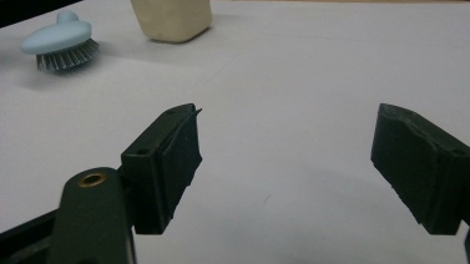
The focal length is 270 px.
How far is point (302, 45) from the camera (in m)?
0.317
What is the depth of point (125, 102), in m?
0.253
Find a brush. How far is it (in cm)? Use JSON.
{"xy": [61, 42], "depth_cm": 28.4}
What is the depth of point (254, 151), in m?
0.187
